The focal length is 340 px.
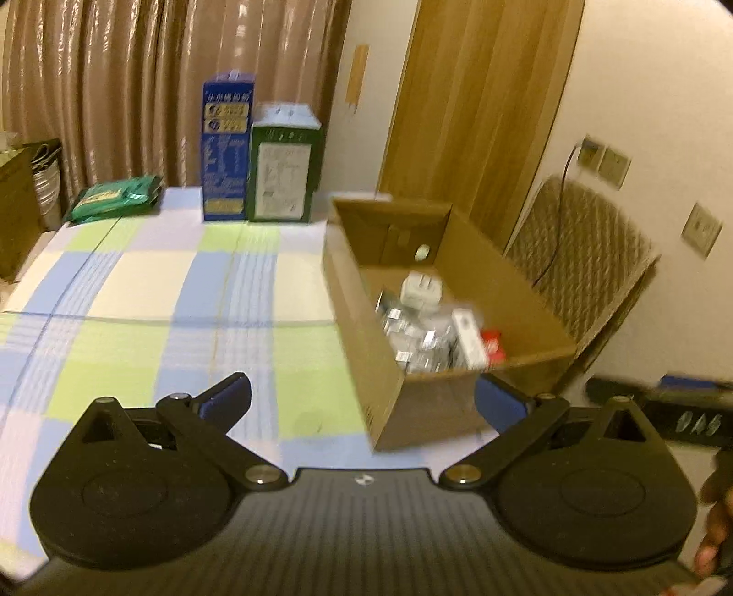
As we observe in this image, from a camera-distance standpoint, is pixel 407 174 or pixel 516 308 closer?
pixel 516 308

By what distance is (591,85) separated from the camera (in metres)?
0.638

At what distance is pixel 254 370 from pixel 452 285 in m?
0.341

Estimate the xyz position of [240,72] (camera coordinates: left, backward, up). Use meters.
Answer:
(0.523, -1.160, 0.933)

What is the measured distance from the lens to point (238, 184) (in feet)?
1.879

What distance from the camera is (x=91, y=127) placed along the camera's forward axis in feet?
3.400

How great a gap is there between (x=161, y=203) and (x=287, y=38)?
3.242 ft

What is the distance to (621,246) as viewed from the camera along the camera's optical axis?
1.942 feet

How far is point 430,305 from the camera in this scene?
49.0cm

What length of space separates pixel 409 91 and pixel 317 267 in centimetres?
47.3

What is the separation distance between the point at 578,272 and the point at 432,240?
430 mm

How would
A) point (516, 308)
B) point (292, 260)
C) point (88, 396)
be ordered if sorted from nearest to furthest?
point (88, 396), point (516, 308), point (292, 260)

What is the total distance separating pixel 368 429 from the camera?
333mm

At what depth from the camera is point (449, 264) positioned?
0.554m

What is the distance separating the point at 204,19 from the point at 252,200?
1.125 m

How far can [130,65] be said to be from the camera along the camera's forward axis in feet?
3.090

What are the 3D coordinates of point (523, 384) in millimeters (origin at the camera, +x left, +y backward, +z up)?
(-159, -306, -90)

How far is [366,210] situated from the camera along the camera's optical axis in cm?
50.0

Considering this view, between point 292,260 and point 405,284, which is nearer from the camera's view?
point 405,284

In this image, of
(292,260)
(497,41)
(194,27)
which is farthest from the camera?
(194,27)

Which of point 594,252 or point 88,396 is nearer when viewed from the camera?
point 88,396

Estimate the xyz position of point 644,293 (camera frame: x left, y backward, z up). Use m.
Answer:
(-0.640, -0.586, -0.001)

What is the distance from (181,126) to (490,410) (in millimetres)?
1566
